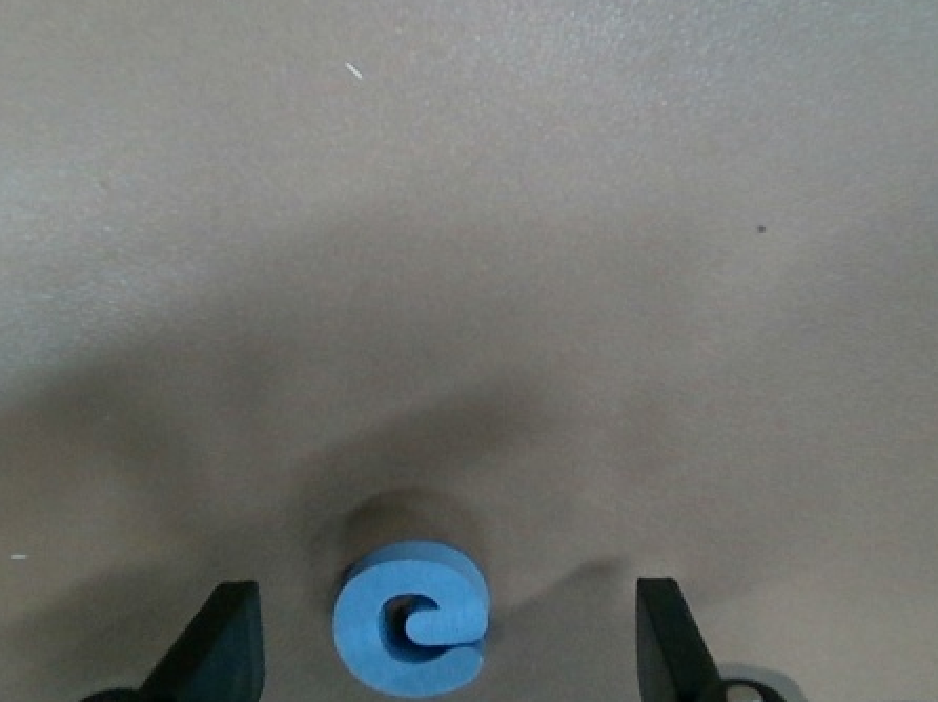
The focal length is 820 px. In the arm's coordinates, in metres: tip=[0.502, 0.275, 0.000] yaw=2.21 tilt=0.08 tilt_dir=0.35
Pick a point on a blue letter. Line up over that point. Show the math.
Blue letter: at (415, 618)
Spot straight below the gripper: (447, 608)
Gap right in the image ~ -0.007 m
Gap up in the image ~ -0.002 m
Image right, in the arm's axes = (cos(yaw), sin(yaw)) = (cos(2.21), sin(2.21)) = (-0.597, 0.803)
Image up, in the arm's axes = (-sin(yaw), cos(yaw)) = (-0.803, -0.597)
Move = gap right * image right + gap up * image up = -0.007 * (-0.597, 0.803) + (-0.002) * (-0.803, -0.597) = (0.006, -0.004) m
Goal = tip + move = (0.502, 0.275) + (0.006, -0.004) = (0.508, 0.271) m
Distance to move = sqrt(0.006**2 + (-0.004)**2) = 0.007 m
Lined up to begin with (within 0.02 m)? 0.007 < 0.02, so yes
